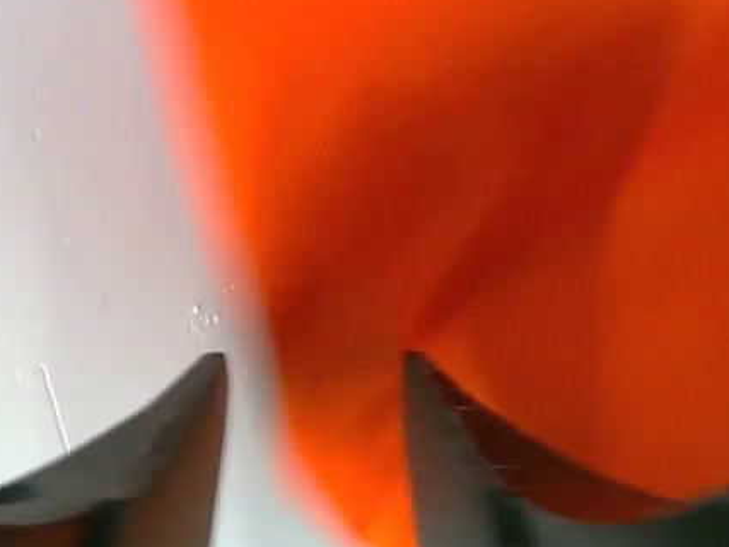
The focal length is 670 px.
Query: depth from camera for pixel (96, 149)
Use millimeters.
Result: Approximately 194 millimetres.
Query: From pixel (255, 511), how far is pixel (154, 258), in millimeters?
Result: I'd say 125 millimetres.
Query: Please verify whether the lens is less than 270 millimetres from pixel (116, 202). True or false?
Result: True
Query: Hey, which is nearer the camera, pixel (432, 523) or pixel (251, 399)?
Result: Pixel (432, 523).
Query: As seen in the photo, which lies farther from the camera: pixel (96, 470) or pixel (154, 258)?
Result: My answer is pixel (154, 258).
Query: Find the depth of pixel (255, 511). Use millimeters.
Result: It's roughly 279 millimetres from the lens.
Query: Next, the distance between pixel (432, 523) and pixel (96, 149). Use millimeters.
Result: Looks like 147 millimetres.
